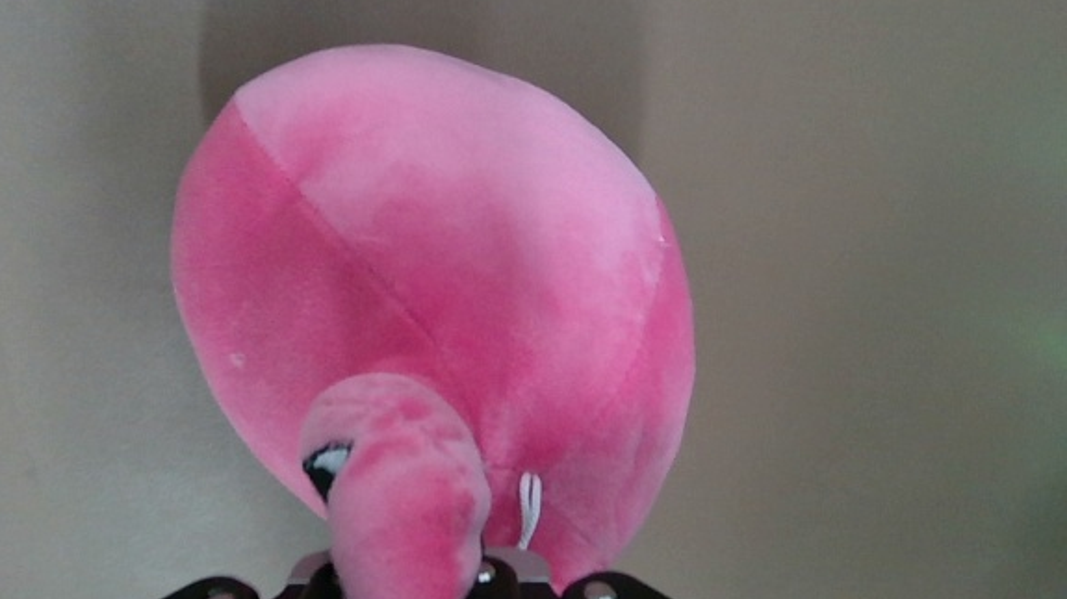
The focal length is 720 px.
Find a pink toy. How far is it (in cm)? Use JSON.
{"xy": [433, 301], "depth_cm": 15.1}
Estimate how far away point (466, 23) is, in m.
0.27
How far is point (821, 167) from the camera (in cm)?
34.2
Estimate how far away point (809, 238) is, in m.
0.36
